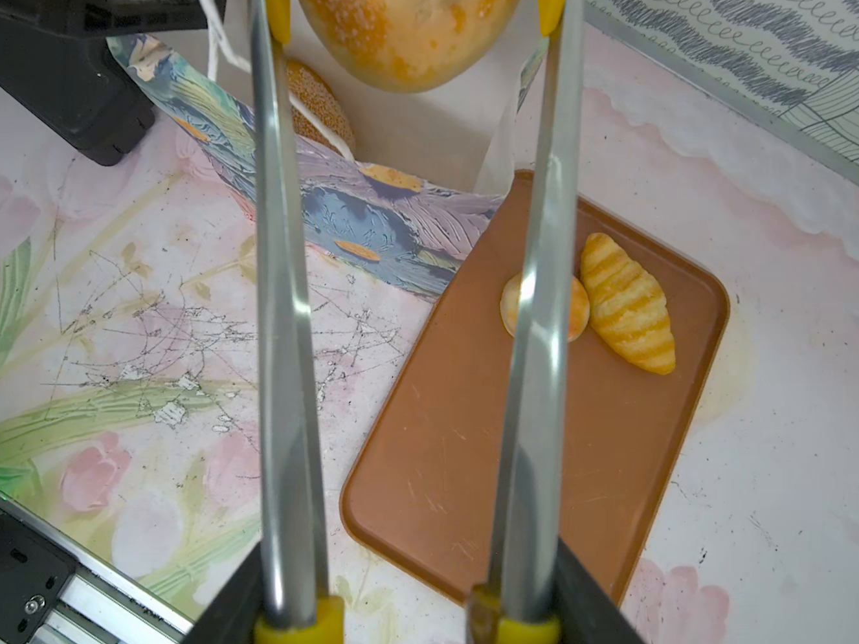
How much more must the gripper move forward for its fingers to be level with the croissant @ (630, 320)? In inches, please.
11.6
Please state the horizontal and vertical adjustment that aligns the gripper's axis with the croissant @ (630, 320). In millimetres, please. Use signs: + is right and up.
207, -99
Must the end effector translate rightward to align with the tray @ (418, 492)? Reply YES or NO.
YES
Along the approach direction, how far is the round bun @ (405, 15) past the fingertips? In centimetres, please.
5.3
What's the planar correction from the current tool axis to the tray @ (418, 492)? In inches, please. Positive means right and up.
0.5, -9.2
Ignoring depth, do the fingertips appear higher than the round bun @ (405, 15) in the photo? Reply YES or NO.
NO
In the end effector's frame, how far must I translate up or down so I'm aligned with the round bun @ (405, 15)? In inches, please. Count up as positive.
3.9
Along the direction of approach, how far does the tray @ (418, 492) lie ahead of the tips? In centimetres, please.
23.0
